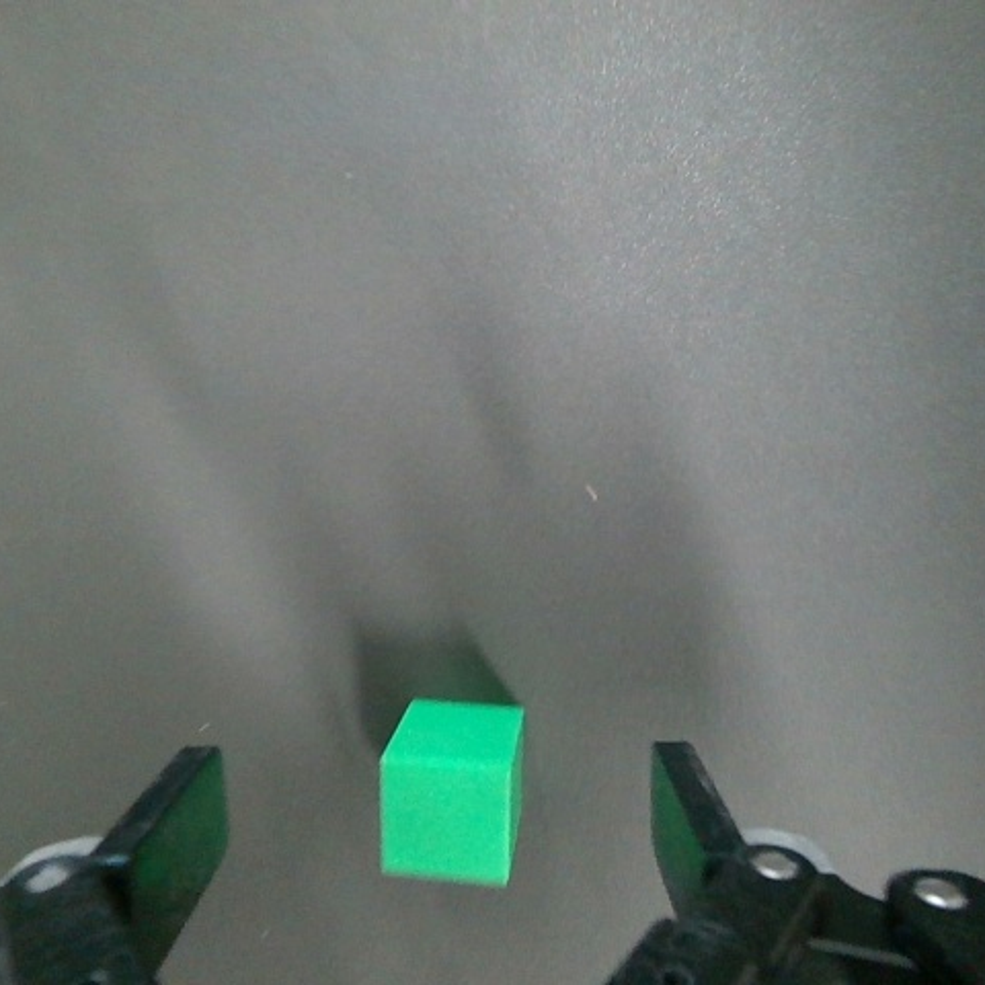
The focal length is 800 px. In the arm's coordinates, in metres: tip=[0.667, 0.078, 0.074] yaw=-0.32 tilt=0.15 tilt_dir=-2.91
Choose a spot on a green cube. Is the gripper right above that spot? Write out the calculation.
Green cube: at (450, 768)
Going straight down, the gripper lands at: (488, 668)
Gap right in the picture ~ -0.006 m
Gap up in the picture ~ -0.016 m
Picture right, in the arm's axes = (cos(yaw), sin(yaw)) = (cos(-0.32), sin(-0.32)) = (0.949, -0.315)
Picture up, in the arm's axes = (-sin(yaw), cos(yaw)) = (0.315, 0.949)
Move = gap right * picture right + gap up * picture up = -0.006 * (0.949, -0.315) + (-0.016) * (0.315, 0.949) = (-0.011, -0.013) m
Target = tip + move = (0.667, 0.078) + (-0.011, -0.013) = (0.656, 0.065) m
Length of the move = sqrt((-0.011)**2 + (-0.013)**2) = 0.017 m
Lined up (within 0.02 m)? 0.017 < 0.02, so yes
